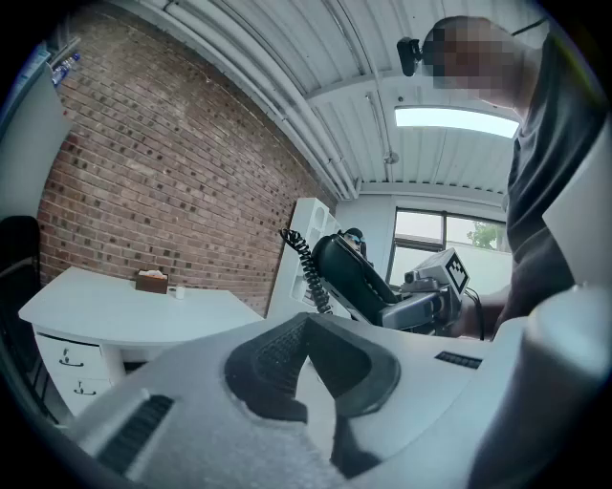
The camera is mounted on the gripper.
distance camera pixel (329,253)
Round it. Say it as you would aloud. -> fifteen centimetres
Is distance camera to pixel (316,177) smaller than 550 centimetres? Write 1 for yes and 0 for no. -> 1
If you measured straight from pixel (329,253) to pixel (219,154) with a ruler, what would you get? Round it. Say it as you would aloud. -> one hundred thirty-four centimetres
